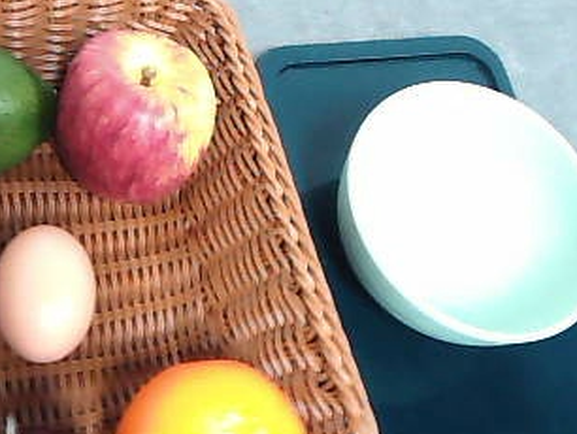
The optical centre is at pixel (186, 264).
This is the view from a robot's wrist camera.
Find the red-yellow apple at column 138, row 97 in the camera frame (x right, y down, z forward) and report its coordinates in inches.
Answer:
-0.8, -2.8, 14.1
